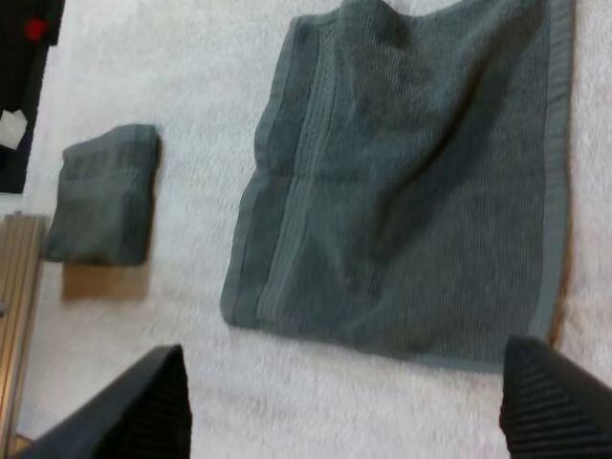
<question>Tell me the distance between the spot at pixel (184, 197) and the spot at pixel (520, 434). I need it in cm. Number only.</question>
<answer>51.0</answer>
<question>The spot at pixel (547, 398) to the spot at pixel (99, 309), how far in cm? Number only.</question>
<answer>60.0</answer>
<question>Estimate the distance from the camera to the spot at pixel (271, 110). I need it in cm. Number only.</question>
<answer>53.1</answer>
